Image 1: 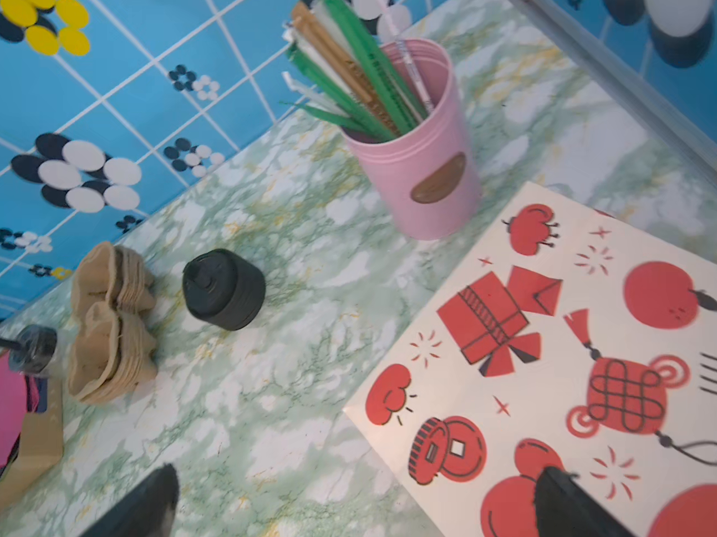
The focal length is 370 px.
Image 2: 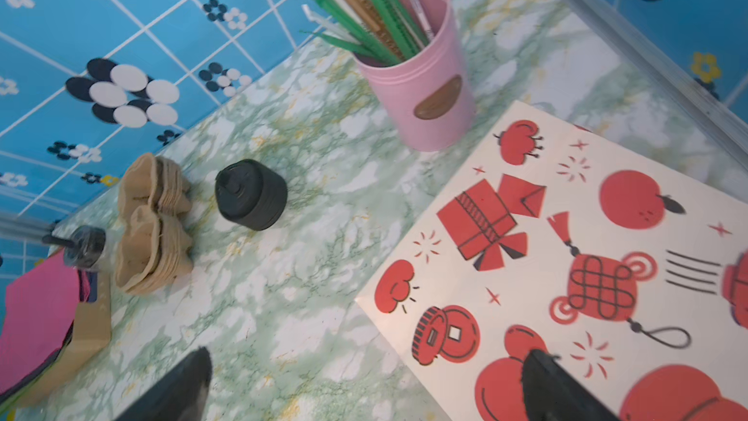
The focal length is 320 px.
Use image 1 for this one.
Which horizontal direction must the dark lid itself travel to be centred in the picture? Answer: Right.
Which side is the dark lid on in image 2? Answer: Left.
